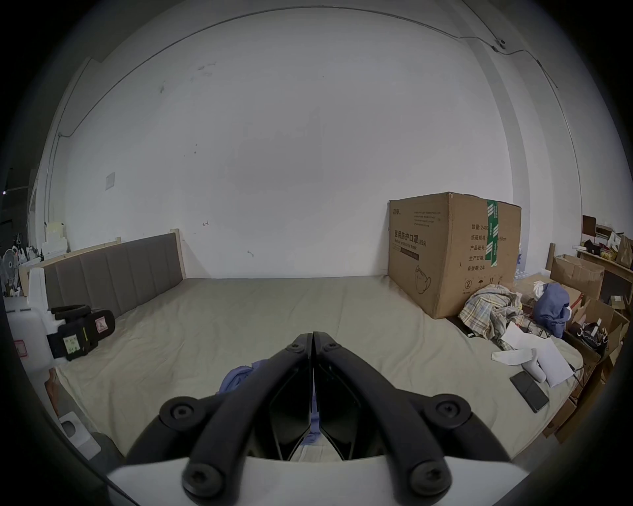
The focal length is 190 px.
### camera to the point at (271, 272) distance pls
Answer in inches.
Somewhere near 48.0 in.

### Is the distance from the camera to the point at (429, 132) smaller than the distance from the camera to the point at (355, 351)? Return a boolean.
False

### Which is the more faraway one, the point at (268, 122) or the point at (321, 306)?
Looks like the point at (268, 122).

